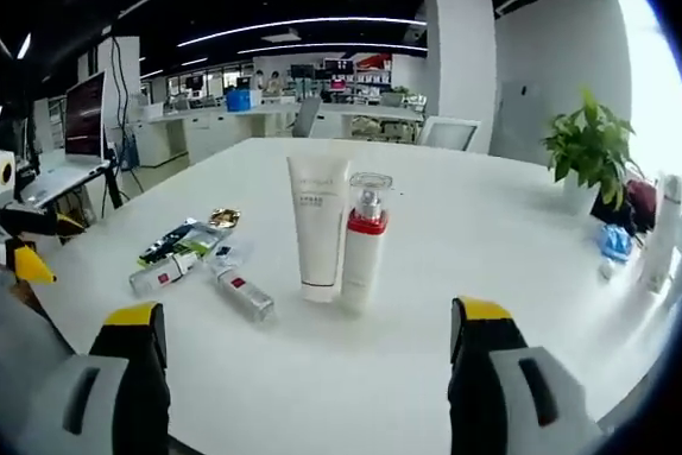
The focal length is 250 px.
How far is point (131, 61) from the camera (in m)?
3.311
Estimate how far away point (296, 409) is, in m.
0.166
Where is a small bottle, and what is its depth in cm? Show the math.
Location: (370, 217)
Opposite edges: (346, 242), (383, 245)
Apparent size = √((383 − 346)² + (245 − 242)²) = 37 px
True size ≈ 3.7 cm
Distance = focal length × true size ÷ apparent size = 250 × 3.7 ÷ 37 = 25.0 cm
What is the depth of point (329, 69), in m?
4.873
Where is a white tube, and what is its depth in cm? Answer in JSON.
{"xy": [319, 176], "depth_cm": 23.6}
